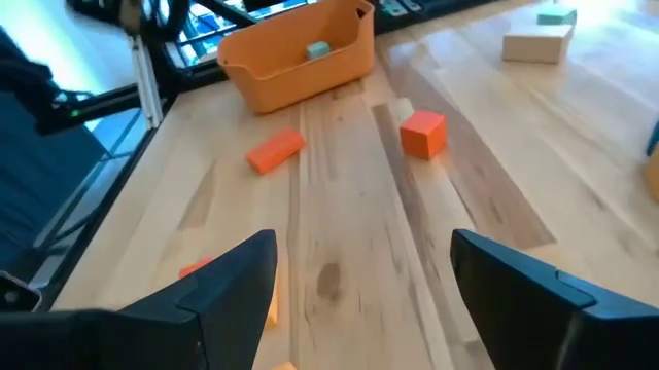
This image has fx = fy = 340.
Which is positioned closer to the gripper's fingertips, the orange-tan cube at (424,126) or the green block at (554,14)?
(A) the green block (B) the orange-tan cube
(B)
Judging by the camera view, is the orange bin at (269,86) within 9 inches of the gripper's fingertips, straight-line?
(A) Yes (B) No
(B)
